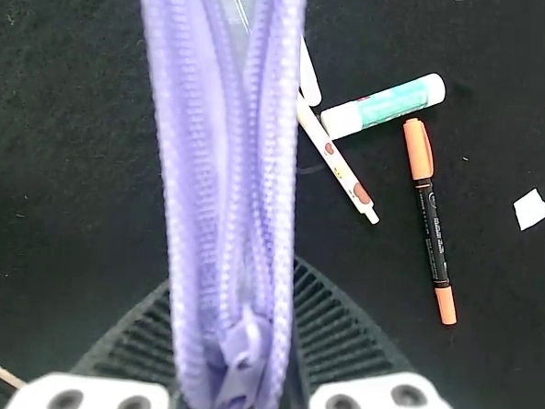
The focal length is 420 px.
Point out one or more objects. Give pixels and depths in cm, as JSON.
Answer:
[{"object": "glue stick", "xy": [382, 107], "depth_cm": 26.5}]

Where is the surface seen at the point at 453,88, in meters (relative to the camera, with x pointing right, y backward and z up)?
(0.122, -0.283, 0.078)

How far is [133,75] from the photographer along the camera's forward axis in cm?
26.2

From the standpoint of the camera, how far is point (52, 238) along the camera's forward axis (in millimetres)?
259

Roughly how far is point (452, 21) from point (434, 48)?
23 mm

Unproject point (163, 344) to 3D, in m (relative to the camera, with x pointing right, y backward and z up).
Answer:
(-0.024, -0.092, -0.031)

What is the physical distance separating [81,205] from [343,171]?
167mm

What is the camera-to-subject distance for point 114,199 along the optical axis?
262 mm

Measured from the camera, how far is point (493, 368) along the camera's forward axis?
0.951 feet

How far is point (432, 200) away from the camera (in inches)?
10.97

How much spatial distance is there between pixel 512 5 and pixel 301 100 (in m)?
0.163

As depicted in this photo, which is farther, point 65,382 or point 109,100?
point 109,100

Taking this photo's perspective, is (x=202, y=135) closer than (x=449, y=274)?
Yes

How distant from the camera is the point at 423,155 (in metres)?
0.274

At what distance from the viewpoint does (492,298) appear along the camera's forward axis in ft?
0.947

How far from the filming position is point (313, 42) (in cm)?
27.4

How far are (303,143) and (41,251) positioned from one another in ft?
0.579
